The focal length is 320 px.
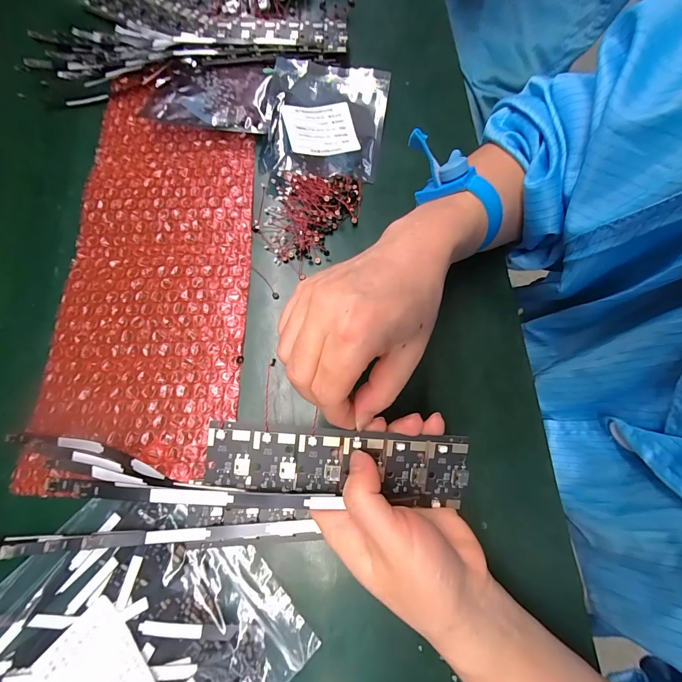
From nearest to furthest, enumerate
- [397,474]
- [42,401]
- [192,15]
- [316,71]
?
[397,474], [42,401], [316,71], [192,15]

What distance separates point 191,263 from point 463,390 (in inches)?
8.86

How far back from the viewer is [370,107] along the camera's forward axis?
27.2 cm

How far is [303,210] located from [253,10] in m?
0.233

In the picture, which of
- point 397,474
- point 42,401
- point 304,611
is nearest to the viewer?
point 397,474

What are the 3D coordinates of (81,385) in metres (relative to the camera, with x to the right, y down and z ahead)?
(-0.182, 0.031, 0.226)

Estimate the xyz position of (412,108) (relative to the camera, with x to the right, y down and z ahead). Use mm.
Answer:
(65, -209, 286)

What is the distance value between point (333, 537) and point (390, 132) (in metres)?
0.306

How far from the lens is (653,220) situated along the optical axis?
0.147 meters

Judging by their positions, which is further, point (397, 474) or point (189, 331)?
point (189, 331)

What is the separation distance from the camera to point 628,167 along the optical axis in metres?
0.155

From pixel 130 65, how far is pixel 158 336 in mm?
259

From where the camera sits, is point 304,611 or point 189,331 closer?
point 304,611

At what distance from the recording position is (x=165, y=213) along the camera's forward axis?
25.9 centimetres

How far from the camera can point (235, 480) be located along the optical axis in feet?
0.521

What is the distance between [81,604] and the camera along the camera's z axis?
0.633 feet

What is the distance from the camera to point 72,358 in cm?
23.2

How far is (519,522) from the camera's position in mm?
204

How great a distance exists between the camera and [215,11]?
31.5 centimetres

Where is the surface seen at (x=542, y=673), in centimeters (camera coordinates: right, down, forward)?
(8.9, 14.7, 14.1)

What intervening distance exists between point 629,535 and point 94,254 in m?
0.408

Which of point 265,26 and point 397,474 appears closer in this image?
point 397,474

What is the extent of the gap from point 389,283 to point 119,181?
10.62 inches
